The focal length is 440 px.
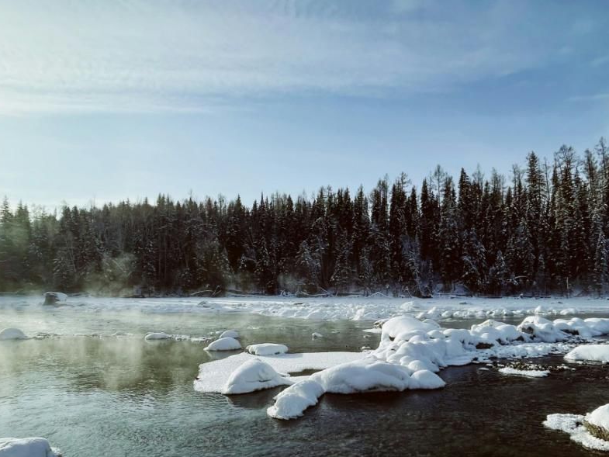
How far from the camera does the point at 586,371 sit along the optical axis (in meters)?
15.9

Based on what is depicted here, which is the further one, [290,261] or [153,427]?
[290,261]

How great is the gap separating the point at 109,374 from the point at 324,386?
9229 millimetres

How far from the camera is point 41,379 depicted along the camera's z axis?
57.8ft

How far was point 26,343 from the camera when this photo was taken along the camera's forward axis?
88.1 ft

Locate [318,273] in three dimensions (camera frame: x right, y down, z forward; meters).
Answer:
(2.48, 7.14, 67.71)

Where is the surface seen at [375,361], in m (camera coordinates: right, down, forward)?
(2.75, 5.10, 16.30)

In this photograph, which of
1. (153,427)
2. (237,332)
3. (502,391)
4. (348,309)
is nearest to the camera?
(153,427)

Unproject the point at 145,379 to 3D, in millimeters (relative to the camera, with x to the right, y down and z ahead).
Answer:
(-5962, 5820, 17136)

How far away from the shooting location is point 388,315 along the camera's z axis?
38017mm

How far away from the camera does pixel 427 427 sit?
1099 cm

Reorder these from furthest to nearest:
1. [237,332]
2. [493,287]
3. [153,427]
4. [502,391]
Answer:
[493,287] → [237,332] → [502,391] → [153,427]

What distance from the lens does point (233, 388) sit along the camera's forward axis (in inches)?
579

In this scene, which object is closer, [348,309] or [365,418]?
[365,418]

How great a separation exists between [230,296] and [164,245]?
18.4 meters

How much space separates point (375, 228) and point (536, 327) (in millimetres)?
44729

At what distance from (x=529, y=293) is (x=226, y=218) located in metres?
51.2

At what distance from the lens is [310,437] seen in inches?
419

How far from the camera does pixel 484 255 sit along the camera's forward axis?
2280 inches

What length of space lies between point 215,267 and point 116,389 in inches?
2178

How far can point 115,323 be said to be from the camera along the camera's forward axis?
3703 cm

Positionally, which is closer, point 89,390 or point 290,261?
point 89,390

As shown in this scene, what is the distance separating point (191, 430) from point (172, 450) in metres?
1.28
